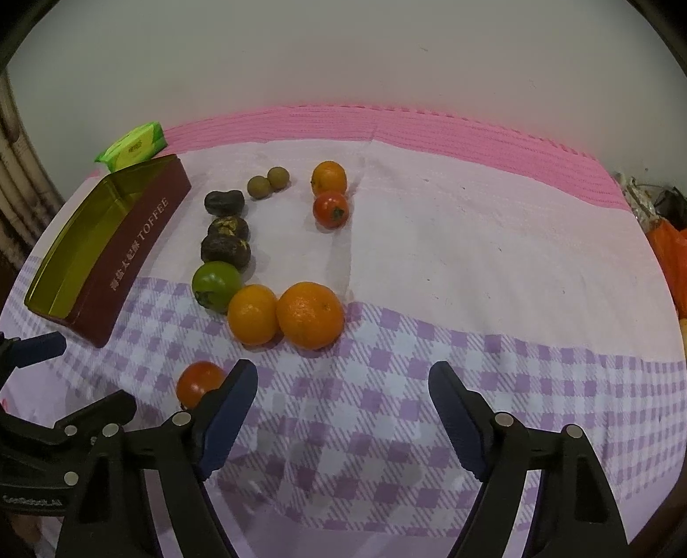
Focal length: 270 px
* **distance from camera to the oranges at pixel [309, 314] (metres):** 0.153
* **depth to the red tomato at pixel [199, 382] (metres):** 0.134
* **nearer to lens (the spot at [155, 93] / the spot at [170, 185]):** spot at [170, 185]
